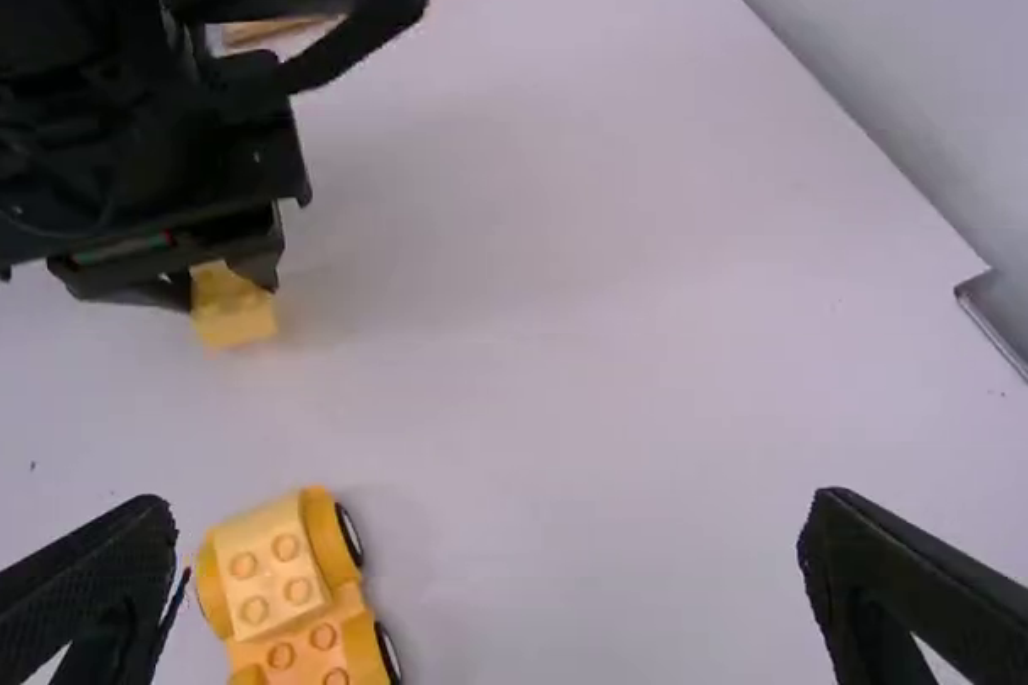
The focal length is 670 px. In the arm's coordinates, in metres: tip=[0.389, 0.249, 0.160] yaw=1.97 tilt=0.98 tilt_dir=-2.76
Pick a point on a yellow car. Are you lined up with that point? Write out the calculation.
Yellow car: pixel (298, 597)
Where the gripper would land if lowered straight down: (487, 622)
Gap right in the picture ≈ -0.067 m
Gap up in the picture ≈ 0.006 m
Picture right, in the arm's axes = (cos(yaw), sin(yaw)) = (cos(1.97), sin(1.97)) = (-0.389, 0.921)
Picture up, in the arm's axes = (-sin(yaw), cos(yaw)) = (-0.921, -0.389)
Move = gap right × picture right + gap up × picture up = -0.067 × (-0.389, 0.921) + 0.006 × (-0.921, -0.389) = (0.021, -0.064) m
Target = tip + move = (0.389, 0.249) + (0.021, -0.064) = (0.410, 0.185) m
Distance to move = √(0.021² + (-0.064)²) = 0.067 m
Lined up (within 0.02 m)? 0.067 ≥ 0.02, so no
